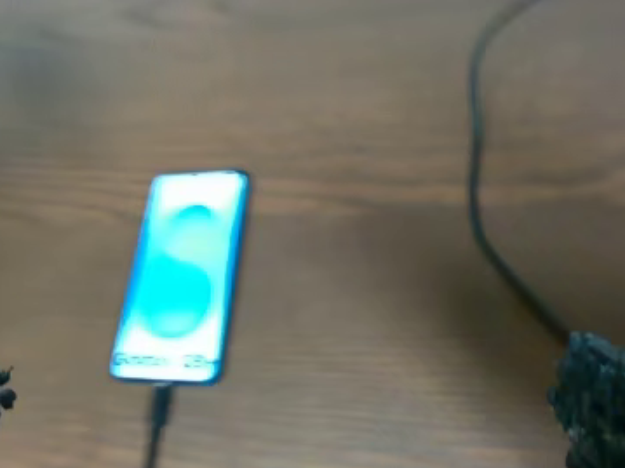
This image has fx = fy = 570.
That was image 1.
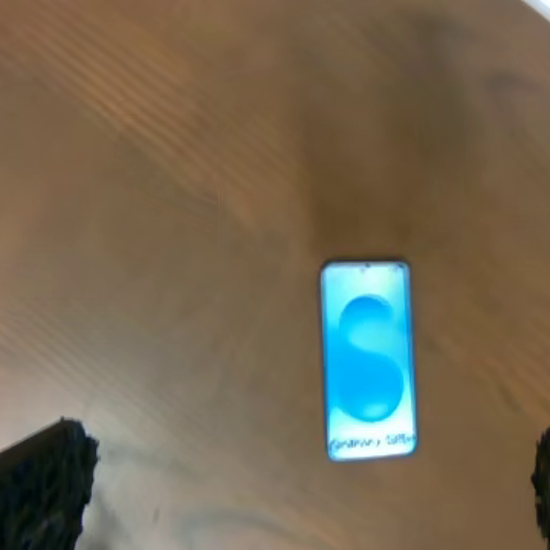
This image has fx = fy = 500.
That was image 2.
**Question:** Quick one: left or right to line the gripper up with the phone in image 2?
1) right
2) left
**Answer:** 1

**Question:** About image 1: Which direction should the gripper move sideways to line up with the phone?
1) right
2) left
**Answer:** 2

